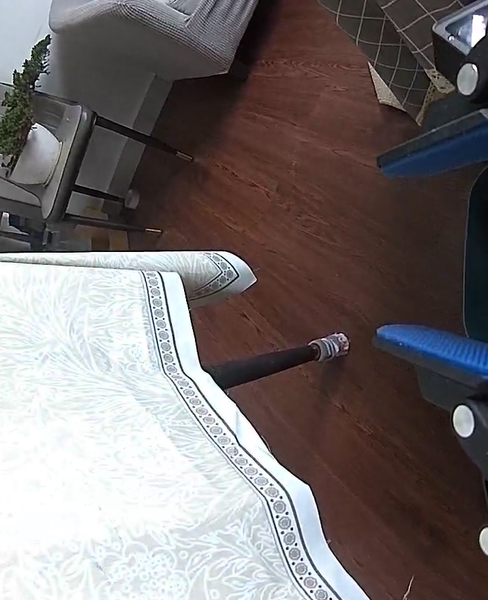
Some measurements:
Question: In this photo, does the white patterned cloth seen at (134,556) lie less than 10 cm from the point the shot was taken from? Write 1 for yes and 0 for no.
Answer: 0

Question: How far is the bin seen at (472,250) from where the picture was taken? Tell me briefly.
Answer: Estimated at 39.9 cm.

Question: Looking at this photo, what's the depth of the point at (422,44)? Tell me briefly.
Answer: Roughly 34.8 cm.

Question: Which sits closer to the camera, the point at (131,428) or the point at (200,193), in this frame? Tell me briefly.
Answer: The point at (131,428), it seems.

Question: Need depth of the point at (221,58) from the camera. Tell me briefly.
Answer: Roughly 109.7 cm from the viewpoint.

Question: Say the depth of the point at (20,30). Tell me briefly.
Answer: About 122.1 cm from the camera.

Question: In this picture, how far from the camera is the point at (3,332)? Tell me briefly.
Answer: 33.6 cm or so.

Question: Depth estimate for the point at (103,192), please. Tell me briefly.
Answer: It's about 177.1 cm away.

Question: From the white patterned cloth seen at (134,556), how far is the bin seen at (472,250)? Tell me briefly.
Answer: The distance is about 41.9 cm.

